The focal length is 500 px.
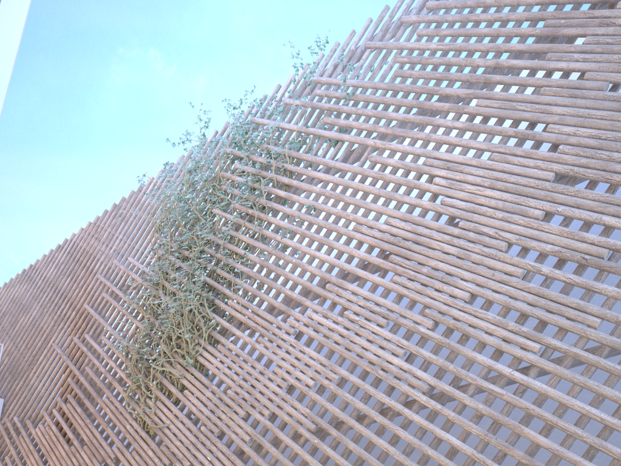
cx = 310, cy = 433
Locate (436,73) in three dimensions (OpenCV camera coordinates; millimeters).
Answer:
(613, -1748, 2419)

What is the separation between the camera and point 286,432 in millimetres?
4167

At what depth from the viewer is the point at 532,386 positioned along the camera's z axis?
1.74 meters

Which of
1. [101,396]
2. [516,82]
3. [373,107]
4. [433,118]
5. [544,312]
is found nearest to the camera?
[544,312]

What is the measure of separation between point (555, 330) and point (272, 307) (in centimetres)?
167

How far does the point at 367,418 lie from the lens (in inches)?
84.2

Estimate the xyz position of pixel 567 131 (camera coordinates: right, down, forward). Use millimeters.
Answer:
(1003, -1181, 1949)

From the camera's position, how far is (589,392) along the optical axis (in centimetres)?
274

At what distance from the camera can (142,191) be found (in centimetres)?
388

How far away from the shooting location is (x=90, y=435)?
125 inches

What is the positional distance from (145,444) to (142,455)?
7cm

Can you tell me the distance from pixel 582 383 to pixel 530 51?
1585 mm

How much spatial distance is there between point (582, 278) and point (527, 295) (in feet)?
0.60

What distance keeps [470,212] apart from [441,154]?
0.37 meters

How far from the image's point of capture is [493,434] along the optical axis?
1.83 meters

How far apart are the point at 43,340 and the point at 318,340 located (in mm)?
2851

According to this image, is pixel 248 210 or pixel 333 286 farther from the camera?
pixel 248 210

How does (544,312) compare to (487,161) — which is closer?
(544,312)

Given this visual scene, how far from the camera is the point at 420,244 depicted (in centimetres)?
220

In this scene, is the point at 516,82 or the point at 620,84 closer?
the point at 620,84

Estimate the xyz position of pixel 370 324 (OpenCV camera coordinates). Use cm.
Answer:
(27, -48, 220)

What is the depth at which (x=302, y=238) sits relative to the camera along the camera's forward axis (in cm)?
271

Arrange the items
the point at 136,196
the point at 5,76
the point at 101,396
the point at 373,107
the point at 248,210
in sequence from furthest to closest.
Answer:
the point at 136,196 > the point at 101,396 > the point at 248,210 > the point at 373,107 > the point at 5,76
